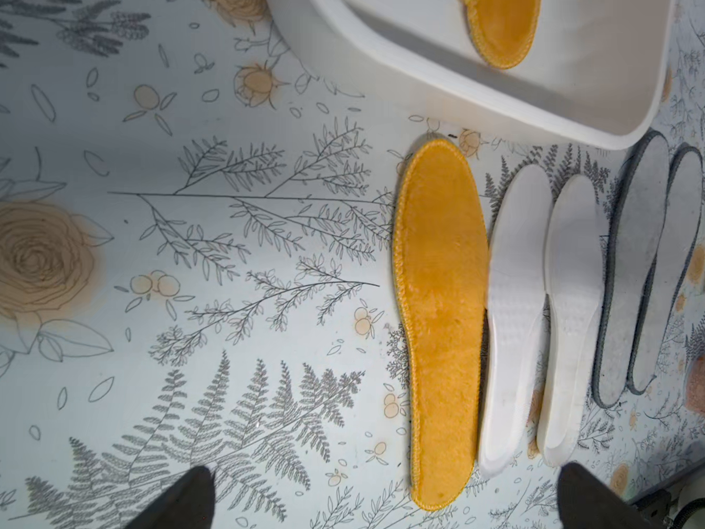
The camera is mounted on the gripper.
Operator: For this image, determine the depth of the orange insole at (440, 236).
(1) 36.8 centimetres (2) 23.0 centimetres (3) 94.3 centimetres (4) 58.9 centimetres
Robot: 2
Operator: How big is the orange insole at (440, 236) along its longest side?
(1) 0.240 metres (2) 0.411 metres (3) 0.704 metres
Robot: 1
